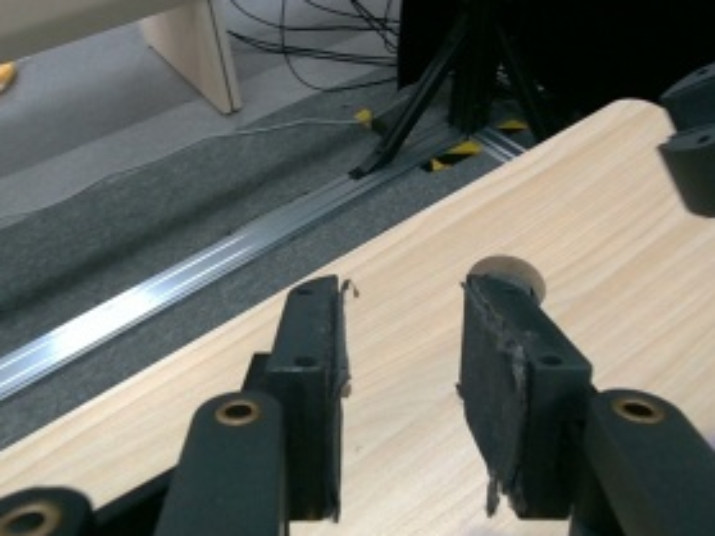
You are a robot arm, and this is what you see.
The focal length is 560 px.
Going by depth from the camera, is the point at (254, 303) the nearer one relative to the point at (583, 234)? no
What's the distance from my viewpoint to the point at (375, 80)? 1.679 m, roughly.
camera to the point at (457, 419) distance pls The camera is 0.297 m from the point at (457, 419).
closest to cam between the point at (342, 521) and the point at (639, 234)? Going with the point at (342, 521).
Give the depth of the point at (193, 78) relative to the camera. 1.654 m.
